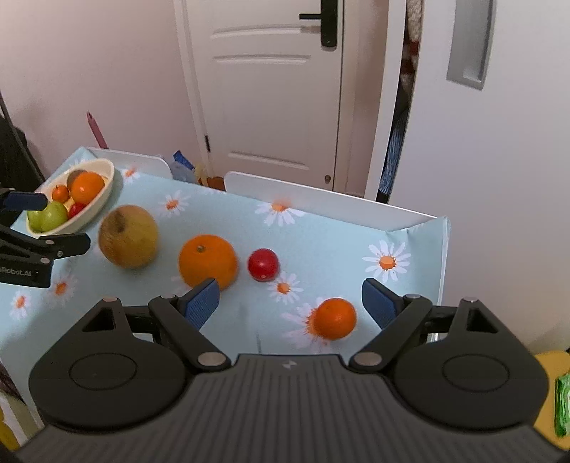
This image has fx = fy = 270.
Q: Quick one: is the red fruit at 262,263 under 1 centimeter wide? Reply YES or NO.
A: NO
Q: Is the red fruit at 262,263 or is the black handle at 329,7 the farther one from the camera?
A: the black handle
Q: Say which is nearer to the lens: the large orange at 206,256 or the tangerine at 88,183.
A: the large orange
